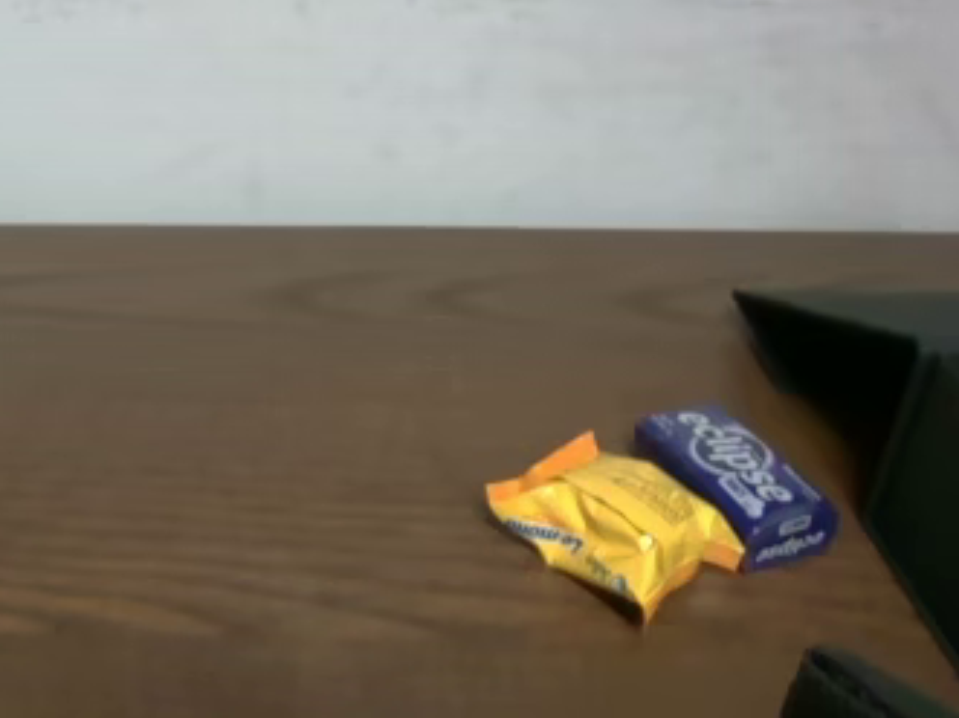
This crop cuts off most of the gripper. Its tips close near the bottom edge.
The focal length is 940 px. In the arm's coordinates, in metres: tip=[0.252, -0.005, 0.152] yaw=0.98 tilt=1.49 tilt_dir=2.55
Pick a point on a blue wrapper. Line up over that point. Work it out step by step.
Blue wrapper: at (702, 447)
Where the gripper would land: below the image
Offset right in the image ≈ 0.144 m
Offset up in the image ≈ 0.234 m
Image right, in the arm's axes = (cos(yaw), sin(yaw)) = (cos(0.98), sin(0.98)) = (0.557, 0.830)
Image up, in the arm's axes = (-sin(yaw), cos(yaw)) = (-0.830, 0.557)
Move = offset right × image right + offset up × image up = 0.144 × (0.557, 0.830) + 0.234 × (-0.830, 0.557) = (-0.114, 0.250) m
Goal = tip + move = (0.252, -0.005) + (-0.114, 0.250) = (0.138, 0.245) m
Distance to move = √((-0.114)² + 0.250²) = 0.275 m
Lined up before the move (within 0.02 m)? 0.275 ≥ 0.02, so no
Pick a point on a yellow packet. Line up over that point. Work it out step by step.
Yellow packet: at (606, 516)
Where the gripper would land: below the image
Offset right in the image ≈ 0.096 m
Offset up in the image ≈ 0.192 m
Image right, in the arm's axes = (cos(yaw), sin(yaw)) = (cos(0.98), sin(0.98)) = (0.557, 0.830)
Image up, in the arm's axes = (-sin(yaw), cos(yaw)) = (-0.830, 0.557)
Move = offset right × image right + offset up × image up = 0.096 × (0.557, 0.830) + 0.192 × (-0.830, 0.557) = (-0.106, 0.187) m
Goal = tip + move = (0.252, -0.005) + (-0.106, 0.187) = (0.146, 0.182) m
Distance to move = √((-0.106)² + 0.187²) = 0.215 m
Lined up before the move (within 0.02 m)? 0.215 ≥ 0.02, so no
